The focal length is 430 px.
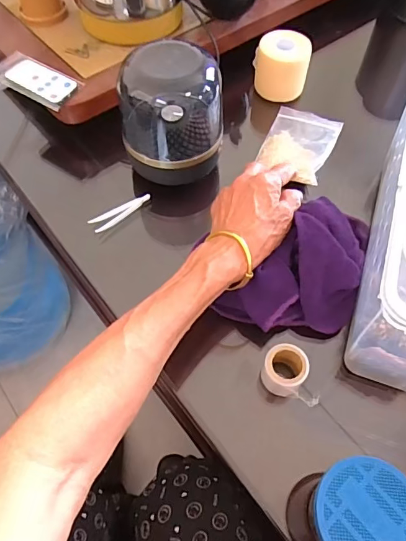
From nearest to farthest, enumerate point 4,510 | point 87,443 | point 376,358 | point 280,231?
1. point 4,510
2. point 87,443
3. point 376,358
4. point 280,231

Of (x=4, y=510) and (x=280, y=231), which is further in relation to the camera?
(x=280, y=231)

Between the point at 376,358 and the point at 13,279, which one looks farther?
the point at 13,279

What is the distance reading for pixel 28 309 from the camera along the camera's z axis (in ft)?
2.540

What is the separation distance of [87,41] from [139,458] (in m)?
0.666

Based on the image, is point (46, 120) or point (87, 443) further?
point (46, 120)

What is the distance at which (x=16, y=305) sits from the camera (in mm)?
746

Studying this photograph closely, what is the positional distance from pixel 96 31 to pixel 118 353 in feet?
1.431

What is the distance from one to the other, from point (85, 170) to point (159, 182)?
14.8 centimetres

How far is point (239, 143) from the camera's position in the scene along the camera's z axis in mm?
819

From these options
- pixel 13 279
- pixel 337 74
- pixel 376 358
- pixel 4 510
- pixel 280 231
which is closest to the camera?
pixel 4 510

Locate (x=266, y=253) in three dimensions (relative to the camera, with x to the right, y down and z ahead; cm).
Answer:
(5.5, -1.5, 37.4)

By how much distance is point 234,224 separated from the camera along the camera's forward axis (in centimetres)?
37.9

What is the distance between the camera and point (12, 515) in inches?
8.69

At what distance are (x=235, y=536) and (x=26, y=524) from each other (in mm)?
187

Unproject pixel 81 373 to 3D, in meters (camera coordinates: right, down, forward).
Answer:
(-0.081, 0.068, 0.283)

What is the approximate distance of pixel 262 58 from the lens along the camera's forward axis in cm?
54.1

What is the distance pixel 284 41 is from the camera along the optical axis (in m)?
0.533

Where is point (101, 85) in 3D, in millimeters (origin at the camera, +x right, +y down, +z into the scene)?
(-117, -212, 492)

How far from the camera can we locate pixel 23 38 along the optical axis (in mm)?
551

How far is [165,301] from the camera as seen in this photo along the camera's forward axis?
1.075ft

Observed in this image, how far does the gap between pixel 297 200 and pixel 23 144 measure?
1.310 feet

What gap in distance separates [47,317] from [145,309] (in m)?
0.585
